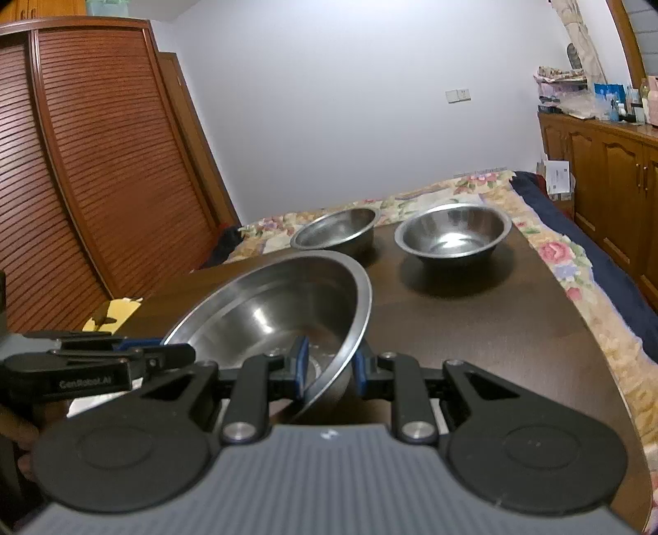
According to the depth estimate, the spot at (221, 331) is 0.7 ft from the camera.
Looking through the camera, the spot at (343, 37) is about 5.4 ft away.
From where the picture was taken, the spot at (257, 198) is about 7.9 ft away.
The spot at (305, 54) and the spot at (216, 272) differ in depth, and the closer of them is the spot at (216, 272).
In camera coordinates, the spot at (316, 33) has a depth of 5.4 ft.
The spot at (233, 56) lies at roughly 6.0 ft from the camera.
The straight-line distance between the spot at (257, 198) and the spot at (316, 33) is 4.6 ft.
